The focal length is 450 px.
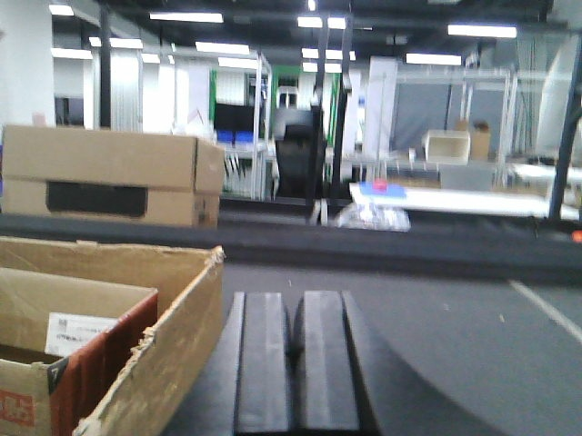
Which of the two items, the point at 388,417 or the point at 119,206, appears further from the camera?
the point at 119,206

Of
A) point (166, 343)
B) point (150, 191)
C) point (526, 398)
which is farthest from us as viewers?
point (150, 191)

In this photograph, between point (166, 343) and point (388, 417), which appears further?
point (166, 343)

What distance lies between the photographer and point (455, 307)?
0.897 metres

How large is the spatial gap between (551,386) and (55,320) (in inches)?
25.46

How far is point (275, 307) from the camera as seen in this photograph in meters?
0.102

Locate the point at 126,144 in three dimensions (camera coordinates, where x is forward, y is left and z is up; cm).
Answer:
(111.6, 40.0, 14.6)

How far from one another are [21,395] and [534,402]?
589 mm

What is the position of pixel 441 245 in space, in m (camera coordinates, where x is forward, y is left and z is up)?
(1.100, -0.372, -0.103)

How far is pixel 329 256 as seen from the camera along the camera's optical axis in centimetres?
111.5

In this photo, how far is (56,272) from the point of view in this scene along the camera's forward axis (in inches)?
20.97

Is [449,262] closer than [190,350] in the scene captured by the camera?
No

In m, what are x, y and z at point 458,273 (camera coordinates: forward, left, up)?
(1.099, -0.413, -0.172)

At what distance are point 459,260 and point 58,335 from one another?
0.900 metres

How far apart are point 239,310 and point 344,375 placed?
0.102 ft

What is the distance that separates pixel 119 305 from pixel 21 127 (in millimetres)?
804

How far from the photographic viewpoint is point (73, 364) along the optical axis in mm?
338

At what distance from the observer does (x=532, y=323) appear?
2.734ft

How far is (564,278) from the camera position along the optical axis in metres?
1.076

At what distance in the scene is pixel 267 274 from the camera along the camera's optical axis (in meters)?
1.058

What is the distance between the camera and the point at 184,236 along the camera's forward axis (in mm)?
1104

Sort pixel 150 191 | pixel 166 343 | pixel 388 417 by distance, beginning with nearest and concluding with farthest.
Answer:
1. pixel 388 417
2. pixel 166 343
3. pixel 150 191

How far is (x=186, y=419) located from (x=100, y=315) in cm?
50.6
